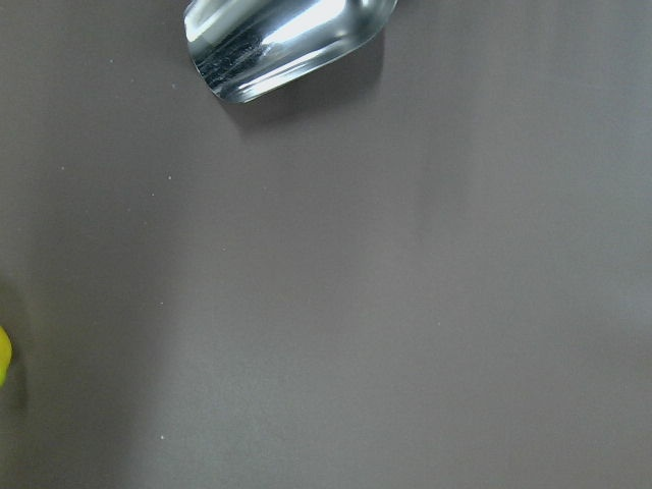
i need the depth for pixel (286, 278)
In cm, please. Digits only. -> 33.5
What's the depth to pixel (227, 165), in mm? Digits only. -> 328
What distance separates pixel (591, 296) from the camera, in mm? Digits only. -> 358
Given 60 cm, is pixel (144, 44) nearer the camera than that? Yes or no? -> yes
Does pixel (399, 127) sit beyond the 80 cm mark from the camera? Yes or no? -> no
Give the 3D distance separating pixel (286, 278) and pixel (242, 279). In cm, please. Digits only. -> 3.1
